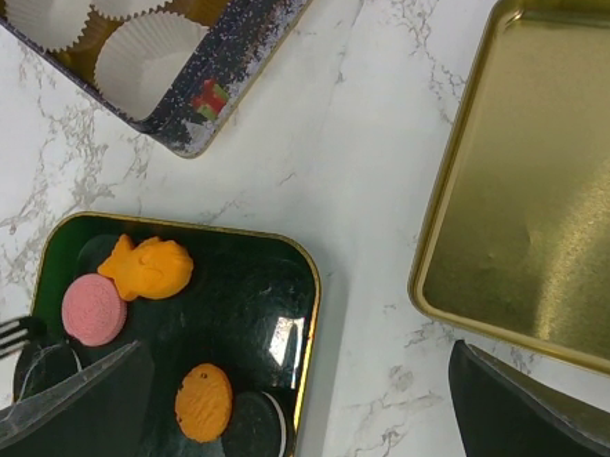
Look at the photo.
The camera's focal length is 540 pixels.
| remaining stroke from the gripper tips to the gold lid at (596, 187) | 0.12 m. |
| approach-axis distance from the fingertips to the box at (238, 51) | 0.21 m. |
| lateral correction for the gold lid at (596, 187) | Right 0.14 m. |
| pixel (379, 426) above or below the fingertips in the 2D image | Below. |
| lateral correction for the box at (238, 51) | Left. |
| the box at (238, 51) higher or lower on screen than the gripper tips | Higher. |
